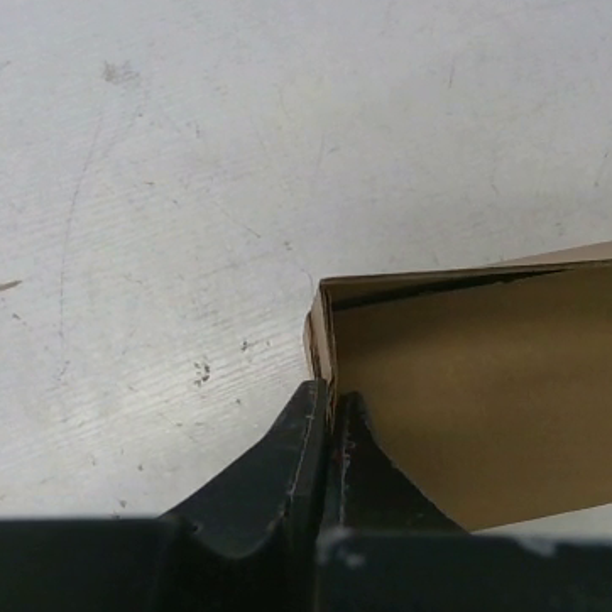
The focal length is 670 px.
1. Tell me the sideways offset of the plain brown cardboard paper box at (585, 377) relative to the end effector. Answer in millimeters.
right 73 mm
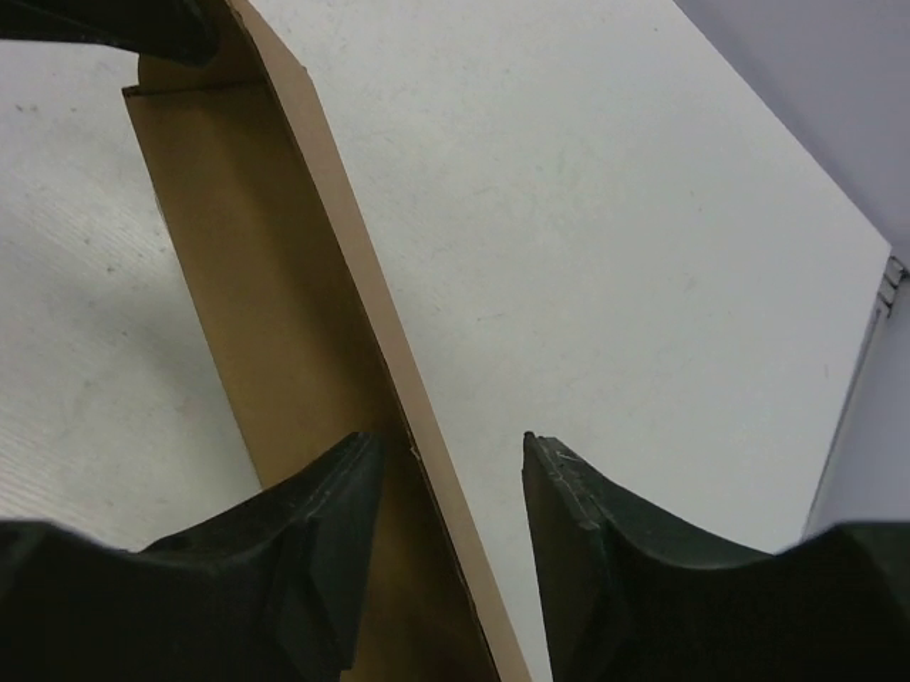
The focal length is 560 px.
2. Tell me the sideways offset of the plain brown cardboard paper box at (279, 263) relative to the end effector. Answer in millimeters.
left 56 mm
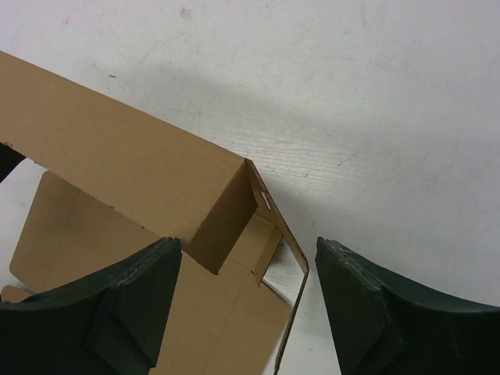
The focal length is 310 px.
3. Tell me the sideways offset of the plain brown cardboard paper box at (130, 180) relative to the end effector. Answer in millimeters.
left 61 mm
